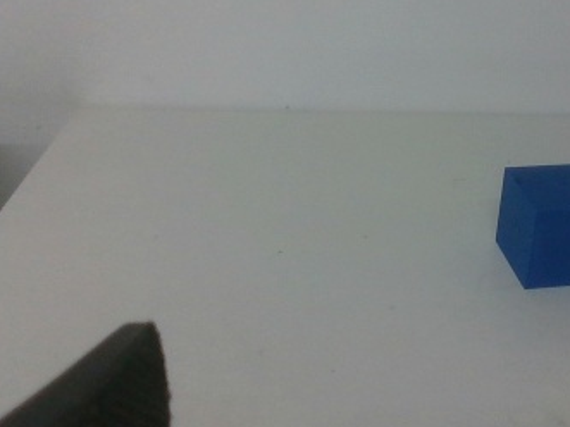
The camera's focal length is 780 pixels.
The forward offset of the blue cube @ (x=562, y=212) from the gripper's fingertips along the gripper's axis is 28.3 cm.
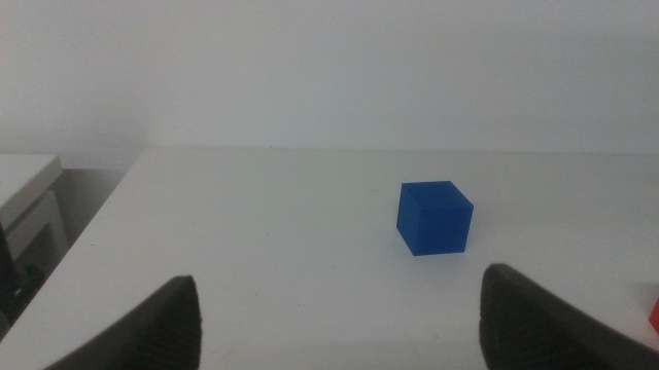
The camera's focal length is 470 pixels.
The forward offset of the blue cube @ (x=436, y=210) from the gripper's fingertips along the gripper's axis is 28.2 cm.
